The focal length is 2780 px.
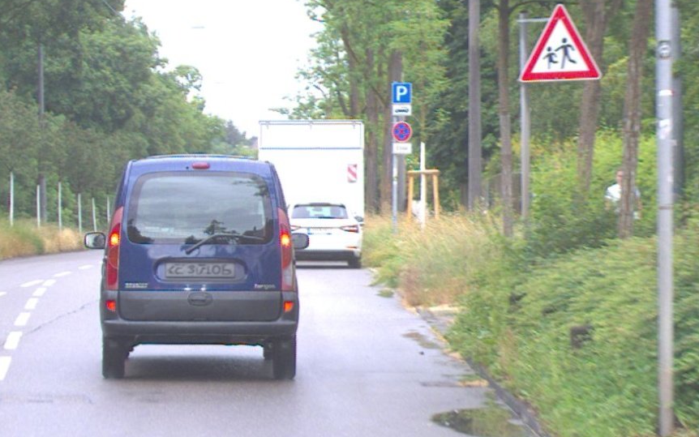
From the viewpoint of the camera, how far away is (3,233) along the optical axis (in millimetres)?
70835

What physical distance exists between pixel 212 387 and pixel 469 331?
7547 mm

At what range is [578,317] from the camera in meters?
21.2

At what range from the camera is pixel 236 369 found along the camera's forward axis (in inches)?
929

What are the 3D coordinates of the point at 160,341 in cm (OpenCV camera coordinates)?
(-152, 99, 2236)

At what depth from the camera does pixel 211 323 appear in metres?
21.9

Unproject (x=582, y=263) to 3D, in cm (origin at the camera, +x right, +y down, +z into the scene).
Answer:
(198, 38, 2359)

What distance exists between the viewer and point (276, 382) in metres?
21.8

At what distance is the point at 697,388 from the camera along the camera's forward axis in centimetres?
1582

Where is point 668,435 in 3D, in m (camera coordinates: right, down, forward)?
(1.80, 1.22, 15.62)

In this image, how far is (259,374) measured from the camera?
74.8 feet

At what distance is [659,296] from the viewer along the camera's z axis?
17.7 m

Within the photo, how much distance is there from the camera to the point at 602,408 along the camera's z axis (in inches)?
647
